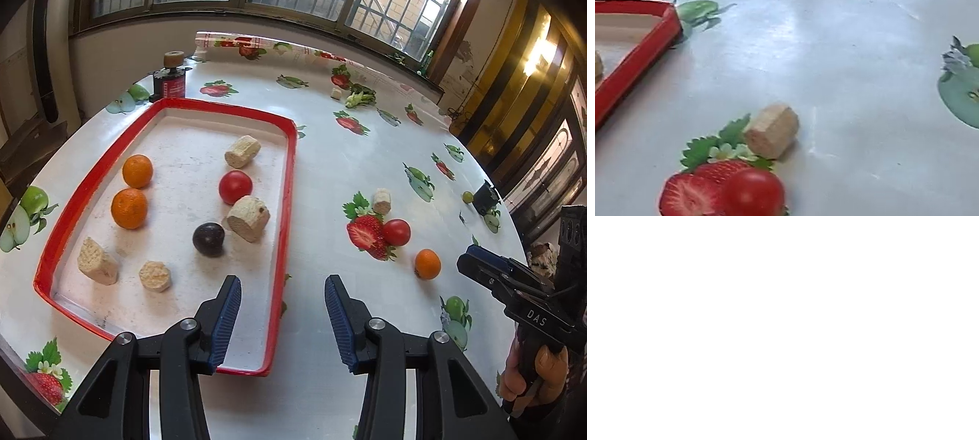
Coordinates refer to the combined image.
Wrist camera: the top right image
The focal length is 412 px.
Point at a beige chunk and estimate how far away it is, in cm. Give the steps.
Pixel: (770, 131)
Edge pixels: (752, 152), (793, 110)
Size in the image = √((793 - 752)² + (152 - 110)²) = 59 px
Actual size ≈ 3.4 cm
Distance from the camera = focal length · actual size / size in the image = 412 · 3.4 / 59 = 23.7 cm
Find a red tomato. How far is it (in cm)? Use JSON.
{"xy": [754, 198], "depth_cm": 19.4}
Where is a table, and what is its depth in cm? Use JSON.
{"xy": [883, 83], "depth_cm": 25.7}
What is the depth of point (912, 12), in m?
0.30
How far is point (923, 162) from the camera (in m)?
0.21
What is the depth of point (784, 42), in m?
0.31
